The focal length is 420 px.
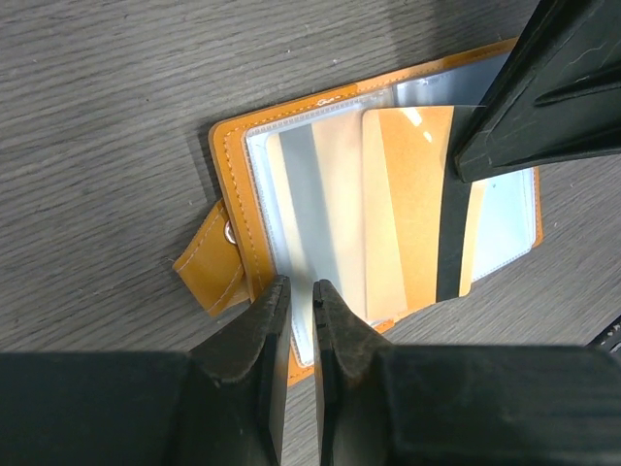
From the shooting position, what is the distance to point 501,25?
0.182 m

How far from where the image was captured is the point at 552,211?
0.232 meters

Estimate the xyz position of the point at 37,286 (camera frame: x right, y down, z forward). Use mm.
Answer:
(-76, 15, 115)

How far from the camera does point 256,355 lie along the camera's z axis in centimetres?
7.8

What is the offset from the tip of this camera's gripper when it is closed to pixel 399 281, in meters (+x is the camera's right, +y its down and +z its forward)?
(0.041, 0.001, 0.025)

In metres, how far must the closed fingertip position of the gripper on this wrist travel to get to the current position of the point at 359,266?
0.027

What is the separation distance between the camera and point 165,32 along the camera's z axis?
11.8cm

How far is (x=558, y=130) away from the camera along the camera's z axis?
0.479 ft

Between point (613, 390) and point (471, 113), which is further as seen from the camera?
point (471, 113)

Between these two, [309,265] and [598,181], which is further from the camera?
[598,181]

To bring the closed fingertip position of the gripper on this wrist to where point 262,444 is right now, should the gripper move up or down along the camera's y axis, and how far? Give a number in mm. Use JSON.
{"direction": "down", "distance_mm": 18}

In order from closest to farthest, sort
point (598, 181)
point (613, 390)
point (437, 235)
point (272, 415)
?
point (613, 390), point (272, 415), point (437, 235), point (598, 181)

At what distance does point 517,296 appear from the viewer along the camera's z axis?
23.4cm

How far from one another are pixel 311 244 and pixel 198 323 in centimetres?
4.8

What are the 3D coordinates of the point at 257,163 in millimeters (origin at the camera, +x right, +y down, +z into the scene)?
(-17, -22, 132)

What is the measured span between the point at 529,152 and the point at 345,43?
7.7cm

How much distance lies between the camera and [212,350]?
8.2cm

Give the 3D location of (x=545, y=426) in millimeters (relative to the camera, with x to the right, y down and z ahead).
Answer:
(17, 14, 31)

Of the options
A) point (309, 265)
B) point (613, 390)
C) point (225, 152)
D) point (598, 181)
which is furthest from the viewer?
point (598, 181)

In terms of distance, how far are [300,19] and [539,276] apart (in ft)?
0.638

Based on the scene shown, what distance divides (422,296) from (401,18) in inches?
4.38

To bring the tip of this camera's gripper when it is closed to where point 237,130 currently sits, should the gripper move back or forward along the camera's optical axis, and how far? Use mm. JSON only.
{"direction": "back", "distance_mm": 23}

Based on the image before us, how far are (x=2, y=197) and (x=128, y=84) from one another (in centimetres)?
4.4

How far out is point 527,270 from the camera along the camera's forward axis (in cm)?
23.2

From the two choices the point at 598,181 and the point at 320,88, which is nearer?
the point at 320,88

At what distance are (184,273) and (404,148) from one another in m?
0.090

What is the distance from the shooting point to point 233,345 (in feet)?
0.276
